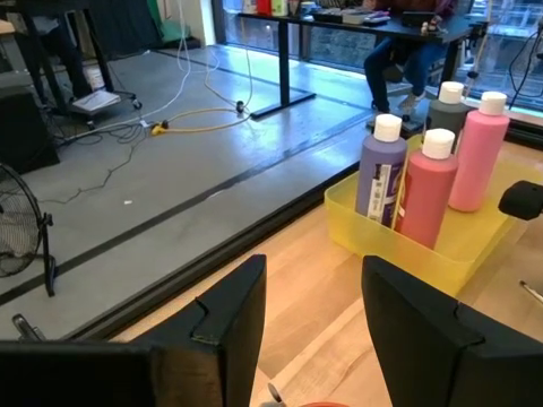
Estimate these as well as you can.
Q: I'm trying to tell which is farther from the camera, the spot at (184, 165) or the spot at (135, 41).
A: spot at (135, 41)
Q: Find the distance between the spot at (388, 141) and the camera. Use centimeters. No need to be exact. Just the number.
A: 39
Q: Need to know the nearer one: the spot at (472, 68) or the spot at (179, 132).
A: spot at (472, 68)
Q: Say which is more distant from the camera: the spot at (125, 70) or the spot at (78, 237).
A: spot at (125, 70)
